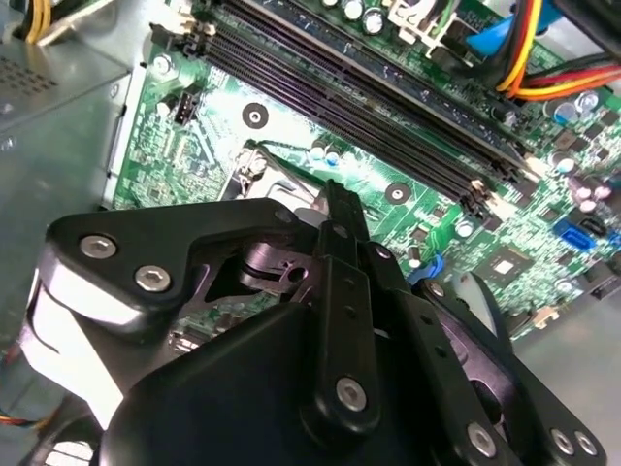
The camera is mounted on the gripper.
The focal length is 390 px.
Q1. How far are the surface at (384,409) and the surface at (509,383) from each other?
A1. About 4.2 cm apart.

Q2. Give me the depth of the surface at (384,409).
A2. Roughly 7.3 cm.

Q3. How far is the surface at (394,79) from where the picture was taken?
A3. Depth: 13.4 cm.

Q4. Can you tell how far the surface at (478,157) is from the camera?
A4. It's 16.4 cm away.

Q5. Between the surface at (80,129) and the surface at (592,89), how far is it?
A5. They're about 20.3 cm apart.

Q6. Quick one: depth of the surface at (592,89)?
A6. Its depth is about 14.8 cm.

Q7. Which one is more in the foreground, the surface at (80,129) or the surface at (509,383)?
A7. Should be the surface at (509,383).

